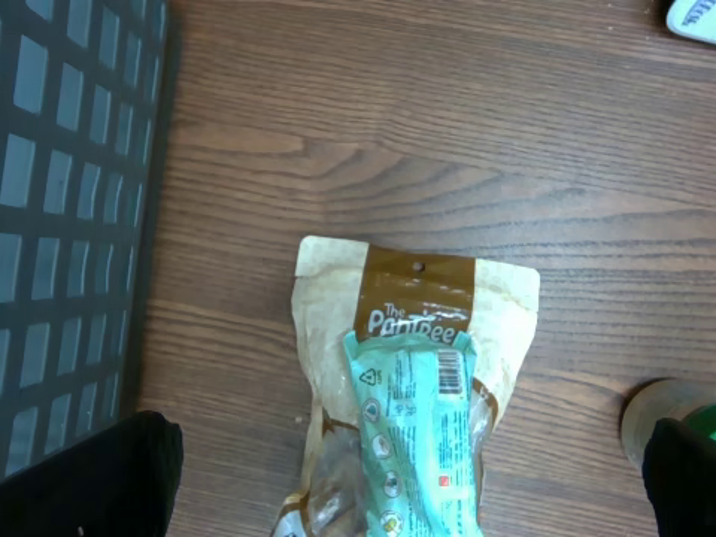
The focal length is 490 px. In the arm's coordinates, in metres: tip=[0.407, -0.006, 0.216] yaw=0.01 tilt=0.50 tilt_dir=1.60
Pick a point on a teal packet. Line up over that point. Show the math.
Teal packet: at (410, 370)
Going straight down, the gripper lands at: (407, 342)
Error right in the picture: about 0.002 m
Error up in the picture: about -0.014 m
Picture right, in the arm's axes = (cos(yaw), sin(yaw)) = (cos(0.01), sin(0.01)) = (1.000, 0.010)
Picture up, in the arm's axes = (-sin(yaw), cos(yaw)) = (-0.010, 1.000)
Move = error right * picture right + error up * picture up = 0.002 * (1.000, 0.010) + (-0.014) * (-0.010, 1.000) = (0.002, -0.014) m
Target = tip + move = (0.407, -0.006) + (0.002, -0.014) = (0.409, -0.020) m
Length of the move = sqrt(0.002^2 + (-0.014)^2) = 0.014 m
Lined up before the move (within 0.02 m)? 0.014 < 0.02, so yes
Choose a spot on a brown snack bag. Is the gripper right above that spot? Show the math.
Brown snack bag: at (378, 291)
Going straight down, the gripper lands at: (407, 342)
Error right in the picture: about -0.018 m
Error up in the picture: about 0.028 m
Picture right, in the arm's axes = (cos(yaw), sin(yaw)) = (cos(0.01), sin(0.01)) = (1.000, 0.010)
Picture up, in the arm's axes = (-sin(yaw), cos(yaw)) = (-0.010, 1.000)
Move = error right * picture right + error up * picture up = -0.018 * (1.000, 0.010) + 0.028 * (-0.010, 1.000) = (-0.018, 0.028) m
Target = tip + move = (0.407, -0.006) + (-0.018, 0.028) = (0.389, 0.022) m
Length of the move = sqrt((-0.018)^2 + 0.028^2) = 0.033 m
Lined up (within 0.02 m)? 0.033 >= 0.02, so no
